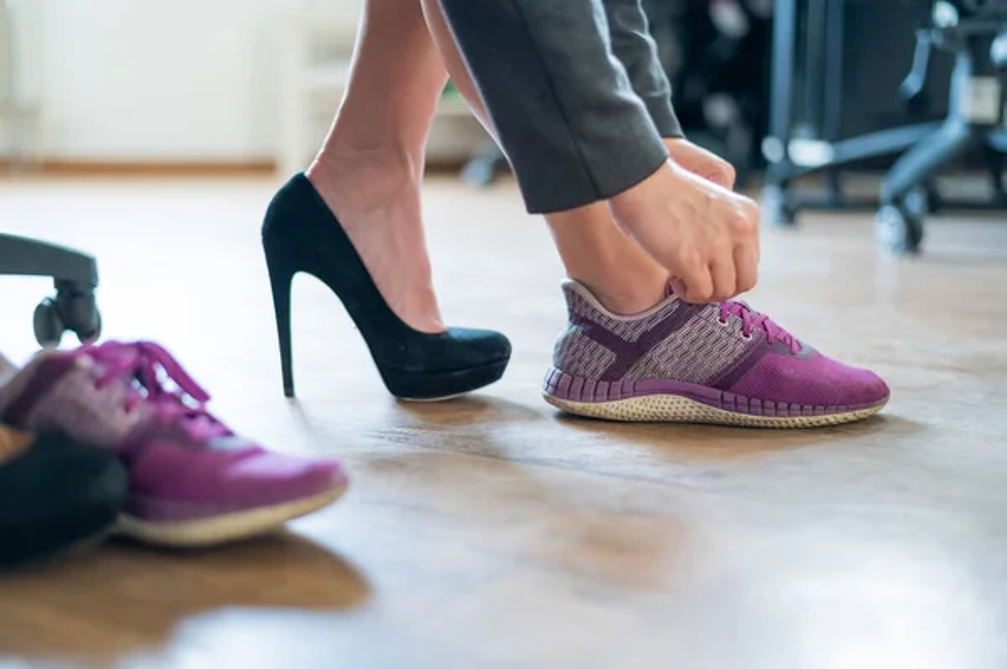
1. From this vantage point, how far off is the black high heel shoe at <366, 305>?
about 1.52 metres
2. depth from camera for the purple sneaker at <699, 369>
about 1.43 metres
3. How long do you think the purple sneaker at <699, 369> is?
about 0.25 metres
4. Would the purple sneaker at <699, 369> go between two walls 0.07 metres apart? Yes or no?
no
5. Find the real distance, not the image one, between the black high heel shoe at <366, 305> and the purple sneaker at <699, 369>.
about 0.28 metres
